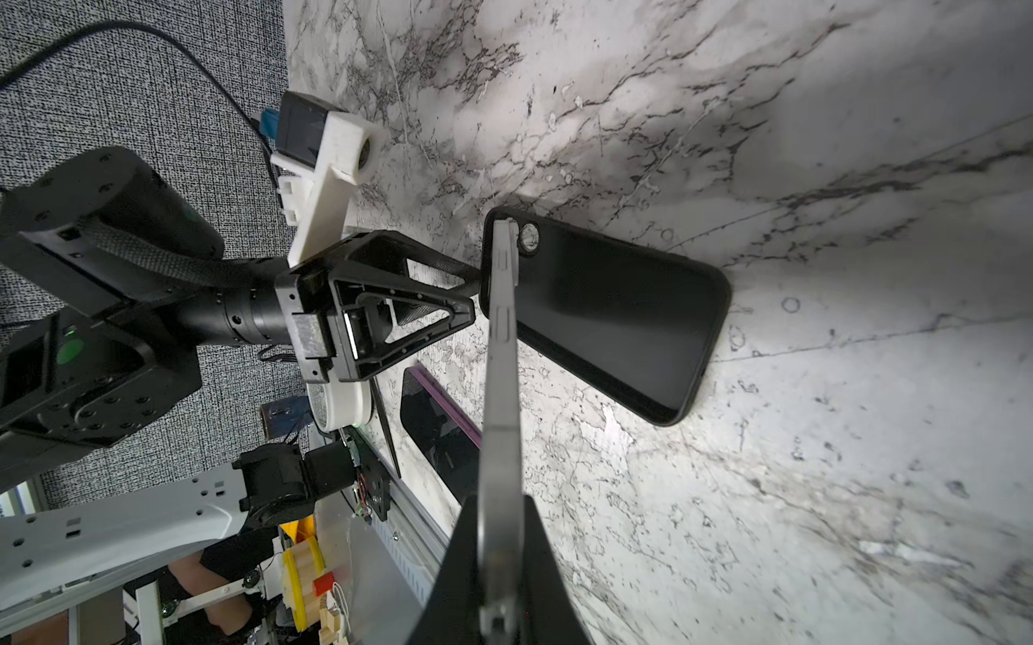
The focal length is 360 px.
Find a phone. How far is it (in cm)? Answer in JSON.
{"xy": [439, 426], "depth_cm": 32.5}
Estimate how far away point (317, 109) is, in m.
0.188
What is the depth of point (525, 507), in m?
0.087
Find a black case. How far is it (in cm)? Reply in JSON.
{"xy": [622, 310], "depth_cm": 18.3}
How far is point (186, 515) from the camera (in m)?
0.374
